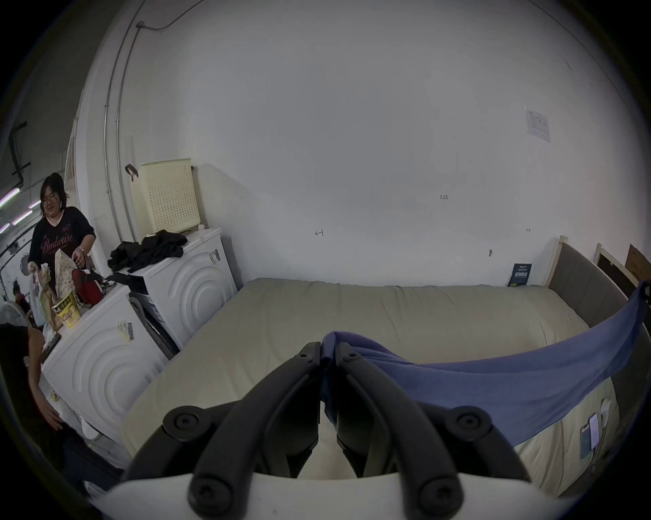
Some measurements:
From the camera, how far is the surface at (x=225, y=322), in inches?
31
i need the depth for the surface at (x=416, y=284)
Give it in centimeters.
101
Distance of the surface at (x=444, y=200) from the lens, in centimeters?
79
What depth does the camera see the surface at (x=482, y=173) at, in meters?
0.67
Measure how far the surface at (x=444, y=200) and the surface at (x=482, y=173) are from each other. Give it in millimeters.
265
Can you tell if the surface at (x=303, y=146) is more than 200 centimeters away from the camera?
no
